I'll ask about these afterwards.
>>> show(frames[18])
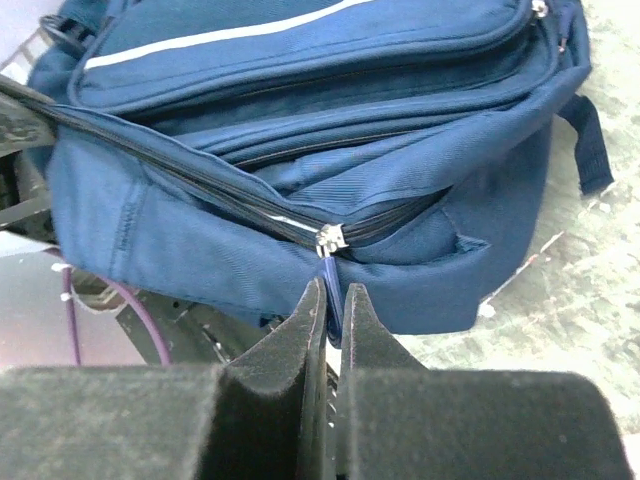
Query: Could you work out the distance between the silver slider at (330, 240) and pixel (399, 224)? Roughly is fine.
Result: About 1 inch.
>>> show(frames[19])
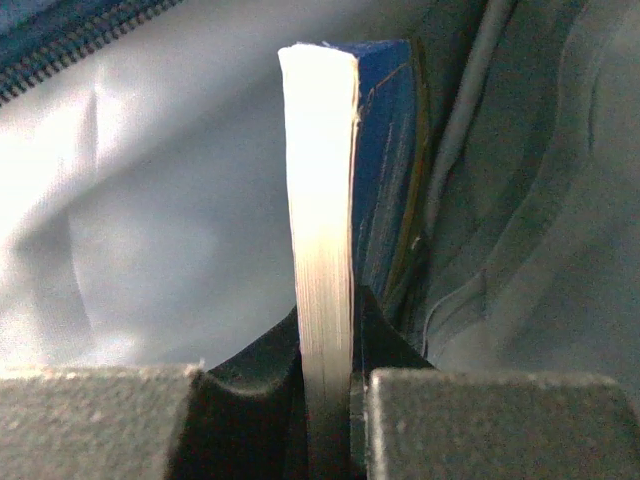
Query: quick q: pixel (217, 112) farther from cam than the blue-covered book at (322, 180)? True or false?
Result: True.
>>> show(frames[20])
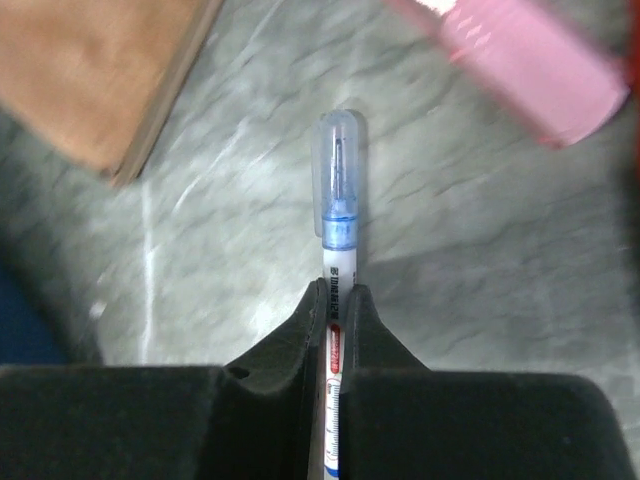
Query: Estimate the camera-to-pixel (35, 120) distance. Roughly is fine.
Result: About 6 inches.
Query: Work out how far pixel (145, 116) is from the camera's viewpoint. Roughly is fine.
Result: About 6 inches.
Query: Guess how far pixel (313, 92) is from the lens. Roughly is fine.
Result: About 6 inches.
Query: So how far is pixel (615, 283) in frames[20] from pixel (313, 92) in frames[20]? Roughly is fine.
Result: About 4 inches.
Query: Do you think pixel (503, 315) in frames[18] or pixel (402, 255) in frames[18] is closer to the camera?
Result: Pixel (402, 255) in frames[18].
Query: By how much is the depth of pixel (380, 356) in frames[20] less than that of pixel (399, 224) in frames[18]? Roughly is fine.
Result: 3 inches.
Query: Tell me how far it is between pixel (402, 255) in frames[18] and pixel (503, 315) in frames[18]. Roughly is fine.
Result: About 9 inches.
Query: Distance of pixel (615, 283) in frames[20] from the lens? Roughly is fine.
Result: About 5 inches.
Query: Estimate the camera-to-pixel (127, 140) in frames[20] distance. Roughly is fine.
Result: About 6 inches.
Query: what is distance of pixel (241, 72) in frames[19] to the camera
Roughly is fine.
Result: About 7 inches.
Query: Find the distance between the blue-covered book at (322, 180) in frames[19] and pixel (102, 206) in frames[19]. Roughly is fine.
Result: About 7 inches.
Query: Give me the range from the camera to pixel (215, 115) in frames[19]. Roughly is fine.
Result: About 8 inches.
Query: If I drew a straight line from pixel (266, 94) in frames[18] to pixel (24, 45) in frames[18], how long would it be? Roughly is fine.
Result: About 20 inches.
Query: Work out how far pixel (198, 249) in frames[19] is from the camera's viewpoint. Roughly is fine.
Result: About 9 inches.
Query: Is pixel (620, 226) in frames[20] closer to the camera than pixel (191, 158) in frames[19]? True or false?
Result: True.
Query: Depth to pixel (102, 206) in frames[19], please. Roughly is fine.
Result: About 9 inches.
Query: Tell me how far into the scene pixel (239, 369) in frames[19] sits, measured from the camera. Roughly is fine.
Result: About 3 inches.
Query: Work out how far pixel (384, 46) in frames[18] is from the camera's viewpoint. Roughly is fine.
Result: About 7 inches.
